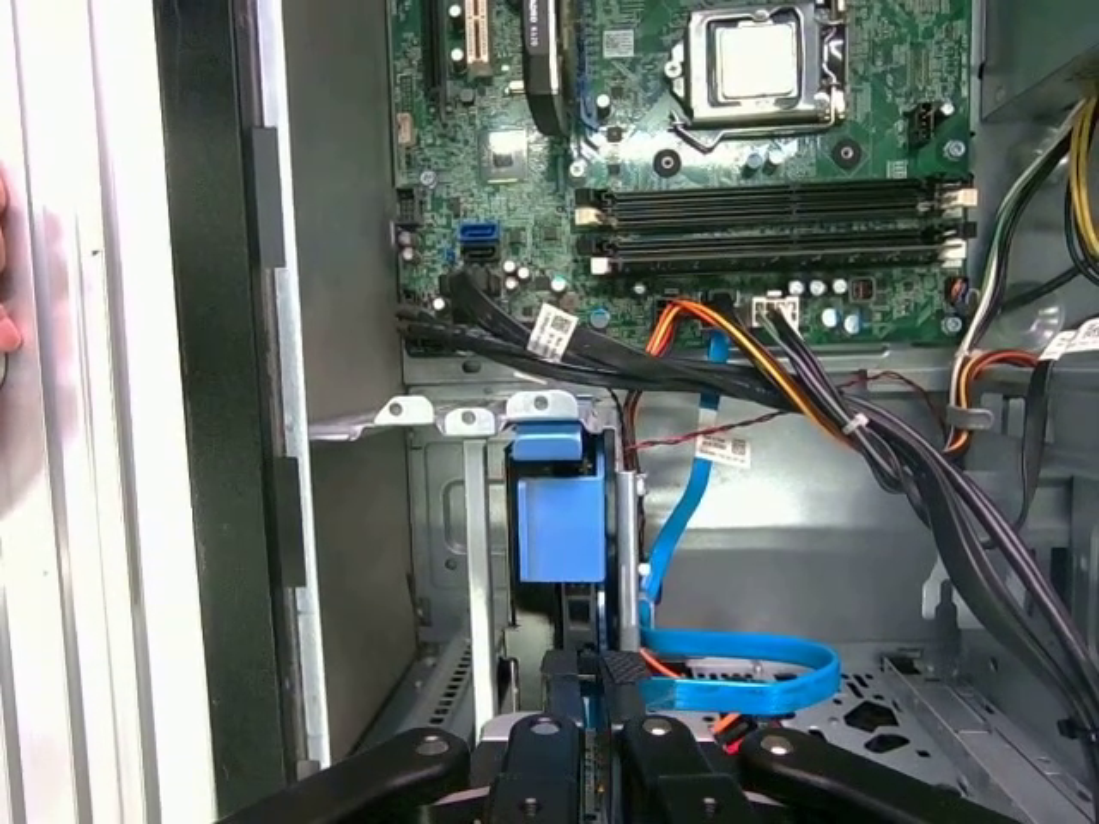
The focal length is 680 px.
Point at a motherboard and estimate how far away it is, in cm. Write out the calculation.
Location: (615, 158)
Opposite edges: (395, 172), (969, 172)
Apparent size = 969 - 395 = 574 px
Physical size ≈ 24.7 cm
Distance from the camera = focal length × physical size / apparent size = 680 × 24.7 / 574 = 29.3 cm
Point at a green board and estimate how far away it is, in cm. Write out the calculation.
Location: (905, 43)
Opposite edges: (397, 171), (967, 171)
Apparent size = 967 - 397 = 570 px
Physical size ≈ 24.6 cm
Distance from the camera = focal length × physical size / apparent size = 680 × 24.6 / 570 = 29.3 cm
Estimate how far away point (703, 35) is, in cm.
28.7
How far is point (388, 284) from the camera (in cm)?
29.7
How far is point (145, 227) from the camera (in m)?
0.34
